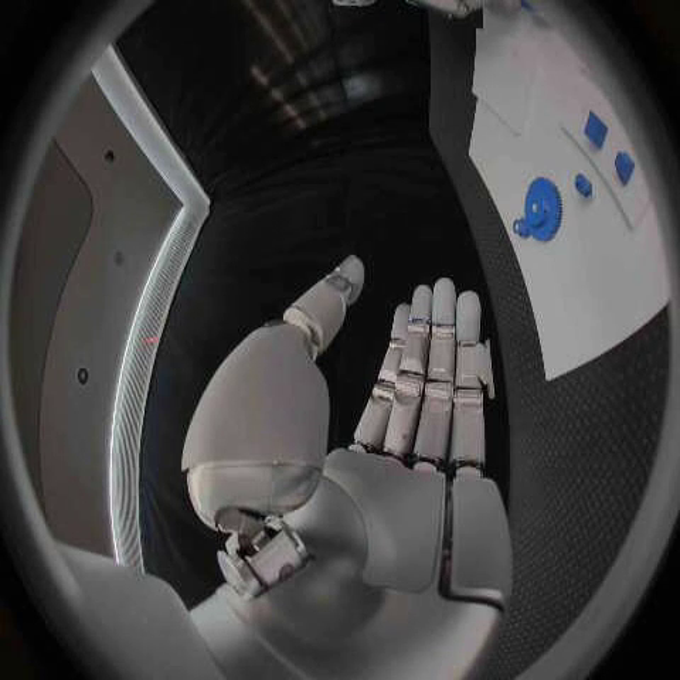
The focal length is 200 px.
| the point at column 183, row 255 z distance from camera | 40in |
